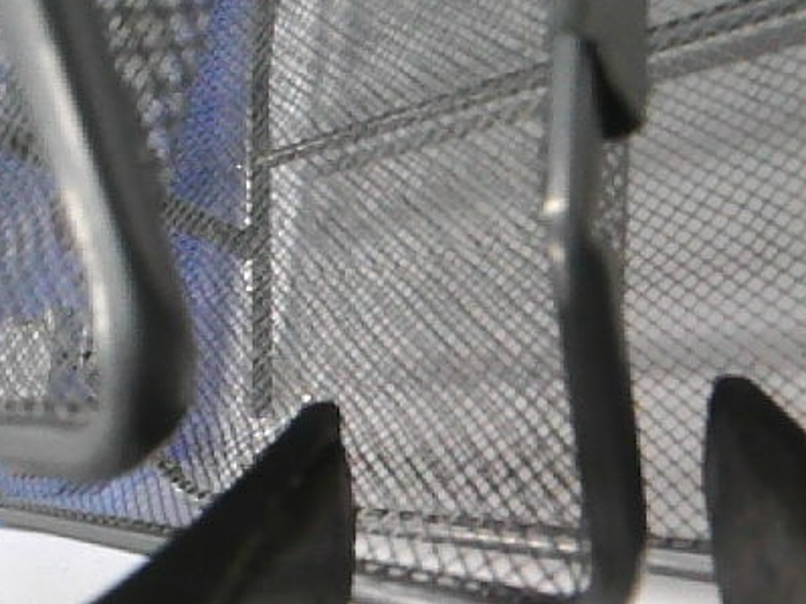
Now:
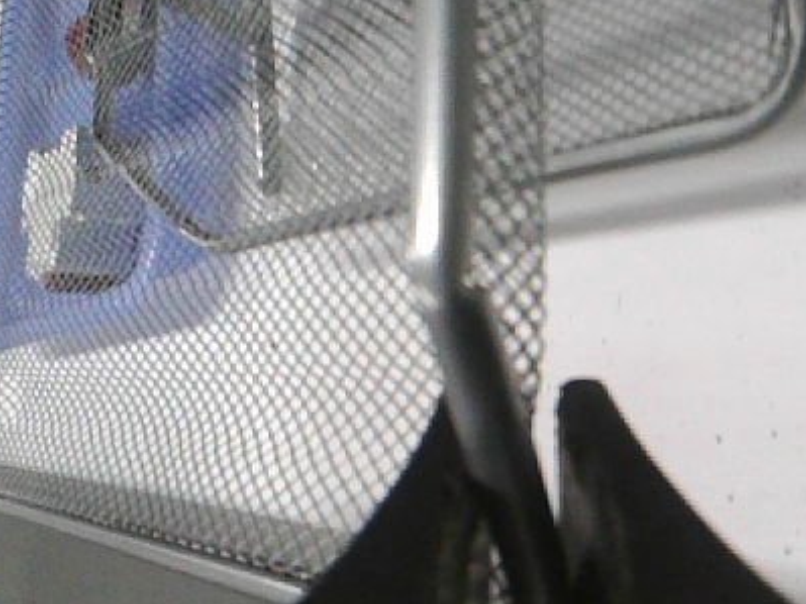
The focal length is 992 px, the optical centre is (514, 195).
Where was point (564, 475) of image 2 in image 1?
on the gripper
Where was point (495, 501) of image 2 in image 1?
on the gripper
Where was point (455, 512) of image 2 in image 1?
on the gripper
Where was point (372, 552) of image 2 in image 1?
on the gripper
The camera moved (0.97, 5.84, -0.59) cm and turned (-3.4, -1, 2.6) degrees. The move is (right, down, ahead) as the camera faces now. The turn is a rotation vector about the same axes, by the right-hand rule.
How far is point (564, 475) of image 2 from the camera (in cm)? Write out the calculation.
Same point in image 1: it moves with the camera, so can't triangulate
Estimated depth: about 9.4 cm
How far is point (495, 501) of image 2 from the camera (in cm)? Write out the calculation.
Same point in image 1: it moves with the camera, so can't triangulate
Estimated depth: about 8.7 cm
